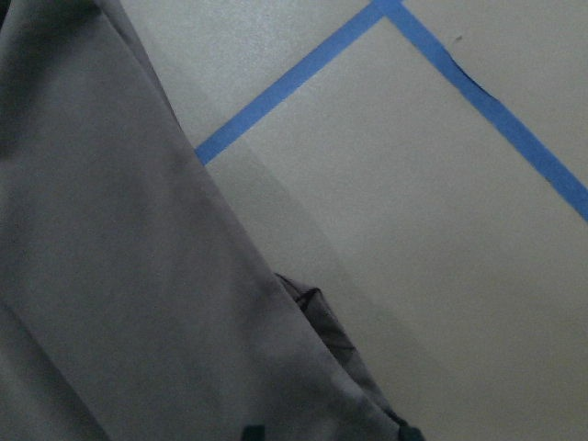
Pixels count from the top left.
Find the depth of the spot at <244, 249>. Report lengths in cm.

19.6 centimeters.

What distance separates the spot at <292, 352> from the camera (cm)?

18.4 centimeters.

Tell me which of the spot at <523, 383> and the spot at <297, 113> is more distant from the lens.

The spot at <297, 113>.

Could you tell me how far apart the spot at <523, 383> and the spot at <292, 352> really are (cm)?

9.6 centimeters.

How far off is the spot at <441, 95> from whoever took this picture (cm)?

19.6 centimeters.

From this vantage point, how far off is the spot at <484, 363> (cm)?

17.7 centimeters.

